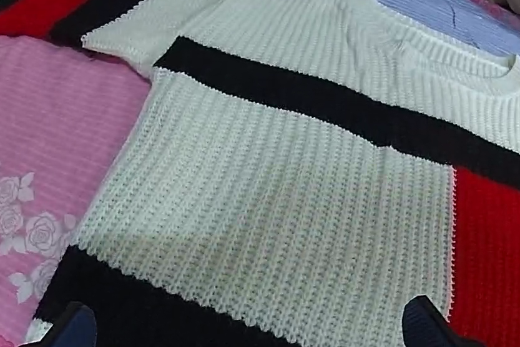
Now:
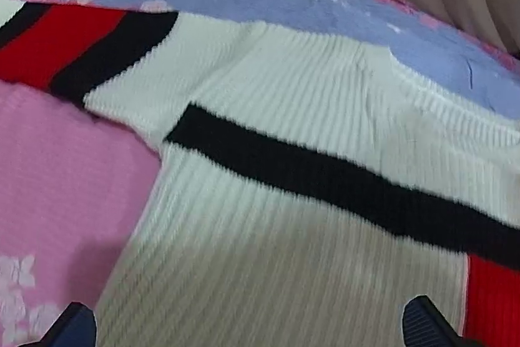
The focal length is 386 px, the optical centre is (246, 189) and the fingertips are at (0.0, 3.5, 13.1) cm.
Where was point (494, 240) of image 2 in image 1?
[479, 154]
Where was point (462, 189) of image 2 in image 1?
[445, 109]
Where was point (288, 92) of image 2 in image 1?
[271, 26]
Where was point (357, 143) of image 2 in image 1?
[338, 66]
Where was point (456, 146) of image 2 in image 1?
[438, 73]
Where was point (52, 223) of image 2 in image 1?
[50, 144]
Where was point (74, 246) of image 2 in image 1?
[70, 160]
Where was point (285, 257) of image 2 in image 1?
[270, 161]
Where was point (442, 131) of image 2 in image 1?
[424, 60]
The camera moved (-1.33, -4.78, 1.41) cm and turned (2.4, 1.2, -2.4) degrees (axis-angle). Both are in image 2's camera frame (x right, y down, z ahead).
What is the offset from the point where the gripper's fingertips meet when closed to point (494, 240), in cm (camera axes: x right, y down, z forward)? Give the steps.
Match in image 1: (479, 154)
Lens distortion: too large to triangulate
Depth ≈ 25.5 cm
Right of the camera ≈ 19.4 cm
Down from the camera ≈ 4.0 cm
From the fingertips = (right, down, depth) − fingertips = (19.4, 4.0, 25.5) − (0.0, 3.5, 13.1) = (19.4, 0.5, 12.4) cm
Between the fingers? no
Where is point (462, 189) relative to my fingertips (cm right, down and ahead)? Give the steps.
Match in image 1: (445, 109)
Lens distortion: too large to triangulate
Depth ≈ 27.8 cm
Right of the camera ≈ 17.5 cm
Down from the camera ≈ 0.0 cm
From the fingertips = (right, down, depth) − fingertips = (17.5, 0.0, 27.8) − (0.0, 3.5, 13.1) = (17.5, -3.5, 14.7) cm
Between the fingers? no
